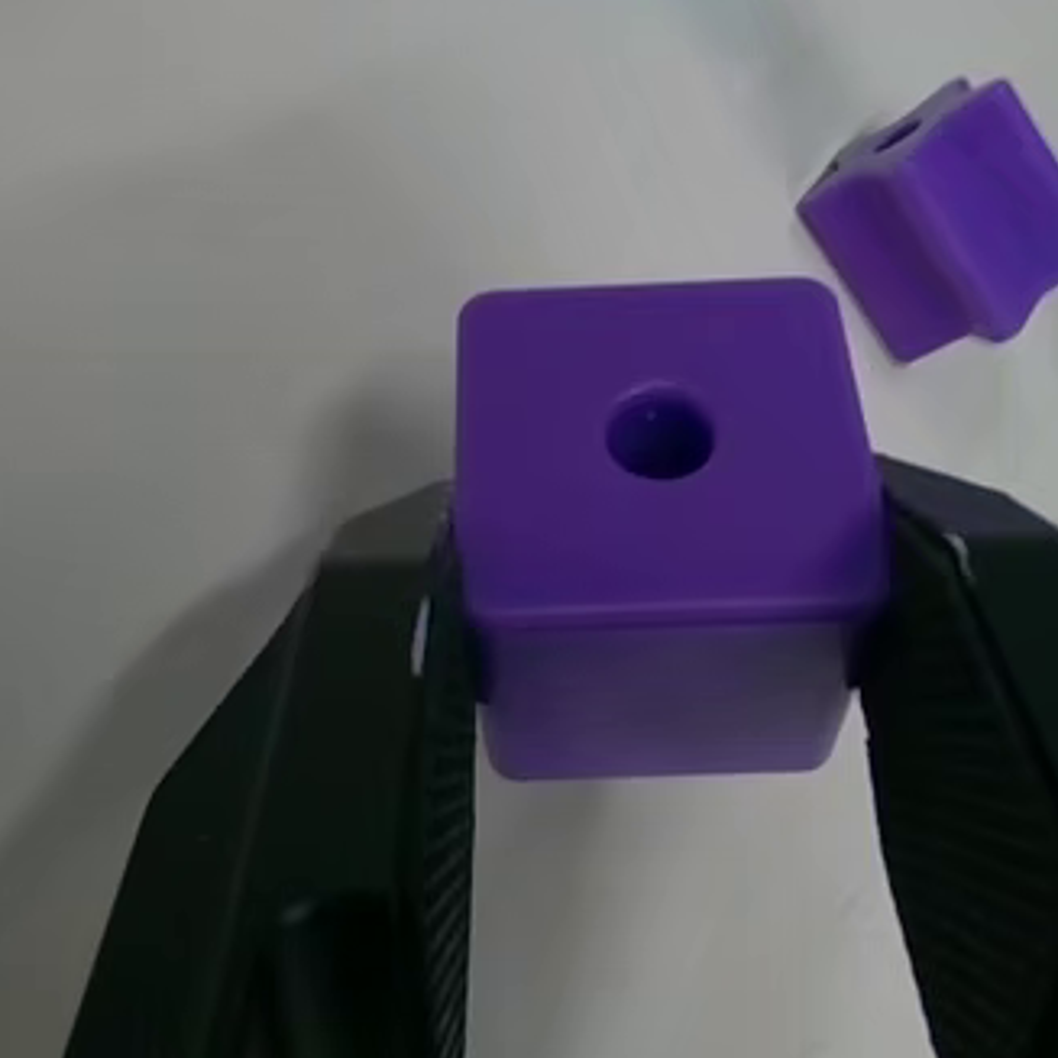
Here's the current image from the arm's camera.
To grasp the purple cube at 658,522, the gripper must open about 2.9 centimetres.
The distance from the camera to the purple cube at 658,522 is 8.6 centimetres.
